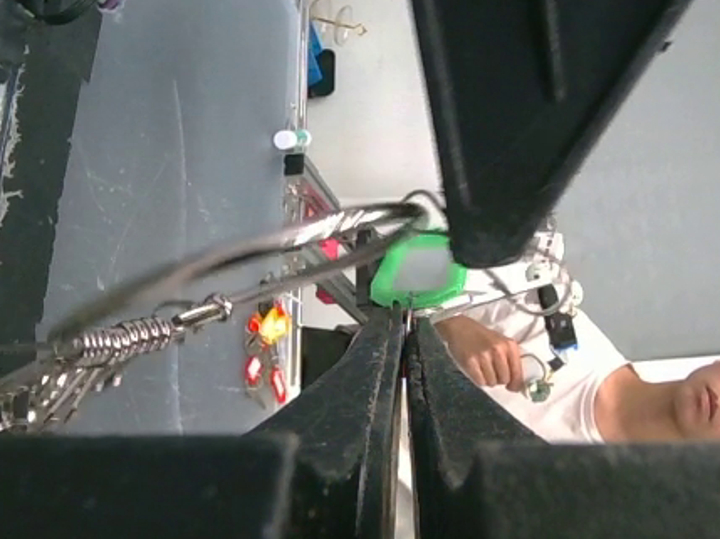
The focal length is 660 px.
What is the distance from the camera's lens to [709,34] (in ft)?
7.59

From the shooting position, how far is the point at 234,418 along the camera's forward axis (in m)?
0.66

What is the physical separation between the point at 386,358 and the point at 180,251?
501 millimetres

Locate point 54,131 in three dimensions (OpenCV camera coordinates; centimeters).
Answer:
(-20.0, -9.1, 44.2)

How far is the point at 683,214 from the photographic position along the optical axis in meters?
2.23

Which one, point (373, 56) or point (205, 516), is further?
point (373, 56)

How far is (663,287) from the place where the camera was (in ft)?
7.23

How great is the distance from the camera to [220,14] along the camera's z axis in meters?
0.71

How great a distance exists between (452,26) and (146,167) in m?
0.47

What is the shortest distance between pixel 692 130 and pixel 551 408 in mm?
1744

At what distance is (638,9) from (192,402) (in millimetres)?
533

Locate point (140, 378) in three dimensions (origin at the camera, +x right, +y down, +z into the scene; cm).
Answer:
(-16.6, 8.3, 51.7)

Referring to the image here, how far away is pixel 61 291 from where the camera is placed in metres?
0.44

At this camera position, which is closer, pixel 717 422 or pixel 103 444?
pixel 103 444

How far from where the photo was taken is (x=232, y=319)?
0.67 metres

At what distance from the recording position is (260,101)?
0.80 m

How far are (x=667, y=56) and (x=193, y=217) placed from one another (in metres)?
2.29

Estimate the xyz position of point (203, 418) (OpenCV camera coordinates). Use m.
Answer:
(-0.137, 0.132, 0.602)

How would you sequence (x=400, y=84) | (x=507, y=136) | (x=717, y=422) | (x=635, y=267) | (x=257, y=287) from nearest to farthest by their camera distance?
1. (x=507, y=136)
2. (x=257, y=287)
3. (x=717, y=422)
4. (x=635, y=267)
5. (x=400, y=84)

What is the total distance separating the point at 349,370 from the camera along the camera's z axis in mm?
106

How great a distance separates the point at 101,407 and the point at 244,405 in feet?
0.73

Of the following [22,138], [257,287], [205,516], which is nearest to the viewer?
[205,516]

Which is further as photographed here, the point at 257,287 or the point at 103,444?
the point at 257,287
